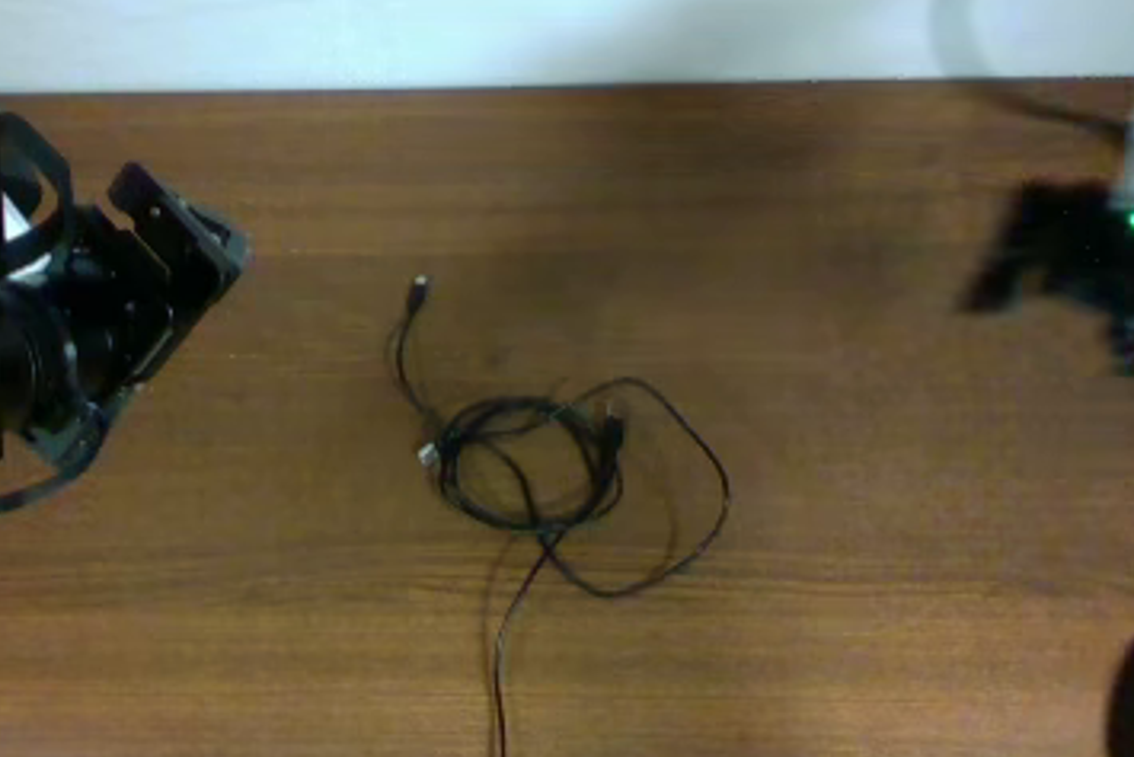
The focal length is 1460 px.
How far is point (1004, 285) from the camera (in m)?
0.761
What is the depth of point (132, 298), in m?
0.606
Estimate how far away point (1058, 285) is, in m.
0.735
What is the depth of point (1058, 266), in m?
0.736
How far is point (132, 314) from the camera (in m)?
0.609
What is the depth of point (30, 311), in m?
0.573
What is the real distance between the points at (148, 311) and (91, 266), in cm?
3.2
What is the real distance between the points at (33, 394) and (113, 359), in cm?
5.5
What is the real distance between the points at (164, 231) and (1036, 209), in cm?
45.9
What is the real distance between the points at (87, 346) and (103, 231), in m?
0.050
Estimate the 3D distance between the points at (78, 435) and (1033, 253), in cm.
49.6
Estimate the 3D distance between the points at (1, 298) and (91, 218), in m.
0.059
